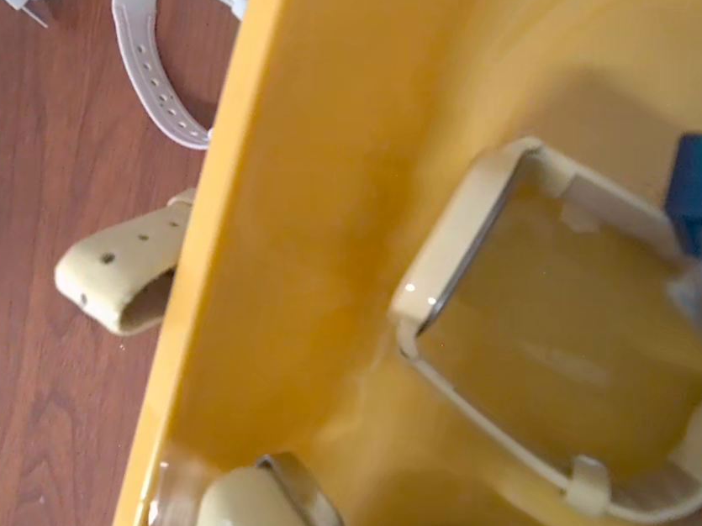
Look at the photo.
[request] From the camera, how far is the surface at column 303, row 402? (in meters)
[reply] Estimated at 0.119 meters.
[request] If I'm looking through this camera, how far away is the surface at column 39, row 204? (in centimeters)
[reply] Looks like 18.2 centimeters.
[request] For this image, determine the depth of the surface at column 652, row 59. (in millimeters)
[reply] I'd say 110 millimeters.
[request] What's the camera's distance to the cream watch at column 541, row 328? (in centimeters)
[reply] 12.1 centimeters or so.
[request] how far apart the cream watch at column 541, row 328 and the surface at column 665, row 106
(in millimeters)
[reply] It's about 42 millimeters.
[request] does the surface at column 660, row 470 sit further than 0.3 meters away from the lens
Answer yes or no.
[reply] no
